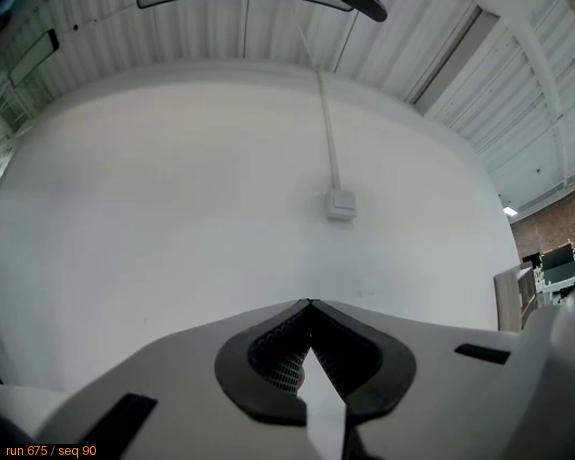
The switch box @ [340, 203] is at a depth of 44.8 cm.
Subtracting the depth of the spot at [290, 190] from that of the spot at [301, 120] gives 12.5 cm.
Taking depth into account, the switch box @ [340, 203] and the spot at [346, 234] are 9.8 cm apart.
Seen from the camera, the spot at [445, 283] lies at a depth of 45.7 cm.
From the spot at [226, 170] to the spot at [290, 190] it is 21.5 cm.
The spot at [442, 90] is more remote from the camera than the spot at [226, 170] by 18.2 cm.
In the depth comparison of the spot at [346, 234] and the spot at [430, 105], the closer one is the spot at [346, 234].
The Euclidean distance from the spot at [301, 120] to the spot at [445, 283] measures 90.9 cm.
